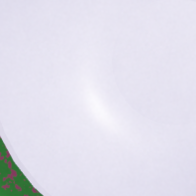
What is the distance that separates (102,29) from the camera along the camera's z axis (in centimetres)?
25.8

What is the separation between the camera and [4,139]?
22.8 cm

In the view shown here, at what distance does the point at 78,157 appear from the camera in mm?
250

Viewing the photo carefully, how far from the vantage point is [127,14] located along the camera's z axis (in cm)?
25.4

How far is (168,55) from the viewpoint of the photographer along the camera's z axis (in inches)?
9.98

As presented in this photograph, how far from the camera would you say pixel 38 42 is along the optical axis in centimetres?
24.4

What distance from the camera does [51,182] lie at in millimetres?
234

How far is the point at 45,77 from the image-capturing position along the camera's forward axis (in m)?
0.250

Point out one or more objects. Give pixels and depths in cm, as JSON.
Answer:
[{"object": "bowl", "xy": [172, 67], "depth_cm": 25.4}]
